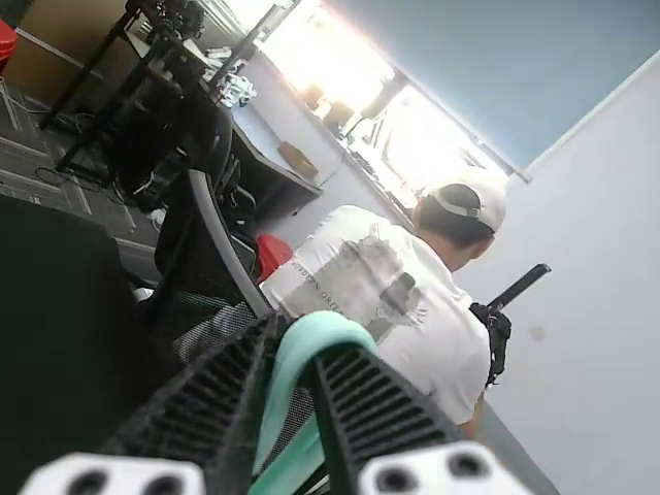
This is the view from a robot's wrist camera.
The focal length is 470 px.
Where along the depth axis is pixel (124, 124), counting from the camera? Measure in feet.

7.3 feet

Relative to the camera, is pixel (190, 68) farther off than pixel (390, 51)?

nope

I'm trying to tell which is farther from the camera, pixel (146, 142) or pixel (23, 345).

pixel (146, 142)

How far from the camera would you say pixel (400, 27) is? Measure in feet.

8.0 feet

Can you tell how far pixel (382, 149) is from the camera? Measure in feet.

7.9 feet

